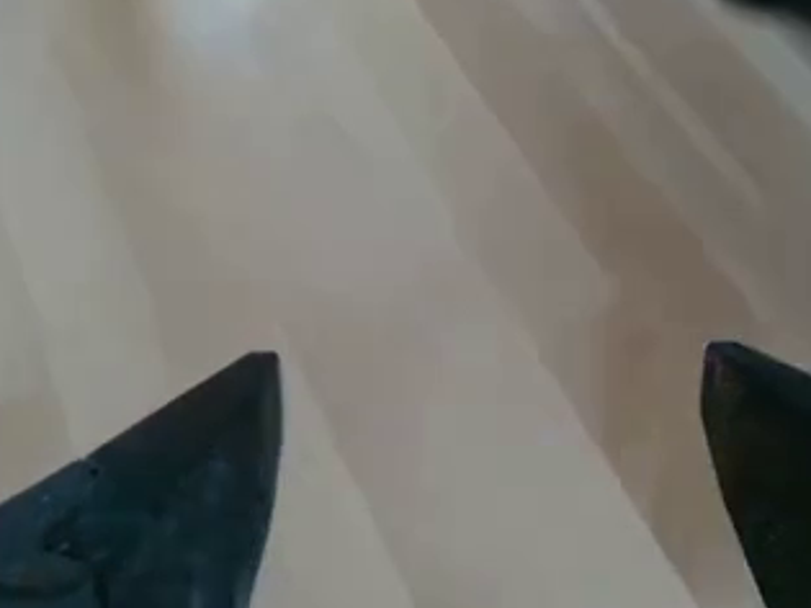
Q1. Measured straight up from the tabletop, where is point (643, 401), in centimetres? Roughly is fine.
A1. 0 cm

